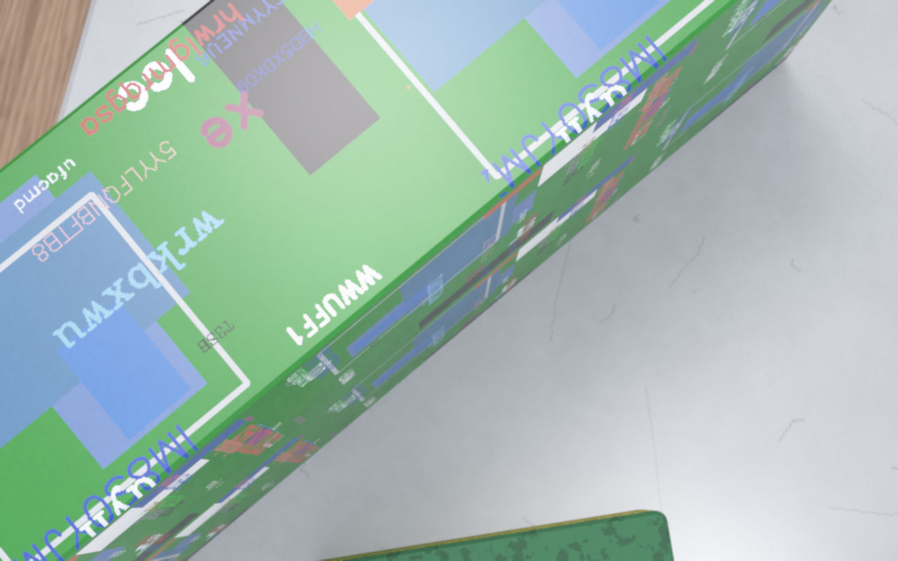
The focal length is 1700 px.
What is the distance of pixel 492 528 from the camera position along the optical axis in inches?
18.43

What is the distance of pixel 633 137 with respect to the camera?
35.8cm

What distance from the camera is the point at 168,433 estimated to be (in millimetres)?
278

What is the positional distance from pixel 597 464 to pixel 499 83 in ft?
0.676

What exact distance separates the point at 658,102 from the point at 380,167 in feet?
0.245

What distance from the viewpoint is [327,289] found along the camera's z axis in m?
0.281

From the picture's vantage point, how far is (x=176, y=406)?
278mm

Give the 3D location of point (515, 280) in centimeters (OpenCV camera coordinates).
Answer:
(1.8, 0.0, 45.8)

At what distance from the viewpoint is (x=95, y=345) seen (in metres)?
0.280

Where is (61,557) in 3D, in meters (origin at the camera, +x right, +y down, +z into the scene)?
(-0.063, 0.045, 0.276)

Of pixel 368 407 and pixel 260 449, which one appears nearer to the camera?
pixel 260 449

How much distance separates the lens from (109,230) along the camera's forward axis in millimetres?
282

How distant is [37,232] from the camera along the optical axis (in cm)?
28.2

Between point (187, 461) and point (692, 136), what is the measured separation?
236 millimetres

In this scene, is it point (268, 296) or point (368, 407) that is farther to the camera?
point (368, 407)

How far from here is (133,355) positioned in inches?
11.00

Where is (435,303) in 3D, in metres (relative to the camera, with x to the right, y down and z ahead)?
(-0.003, 0.005, 0.356)

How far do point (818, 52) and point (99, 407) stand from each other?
0.907 feet

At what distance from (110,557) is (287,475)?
144 millimetres

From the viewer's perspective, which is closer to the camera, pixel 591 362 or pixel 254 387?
pixel 254 387

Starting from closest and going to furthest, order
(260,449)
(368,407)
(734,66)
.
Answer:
1. (260,449)
2. (734,66)
3. (368,407)

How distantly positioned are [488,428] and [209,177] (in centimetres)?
20.4

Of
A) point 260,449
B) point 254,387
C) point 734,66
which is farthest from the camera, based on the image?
point 734,66
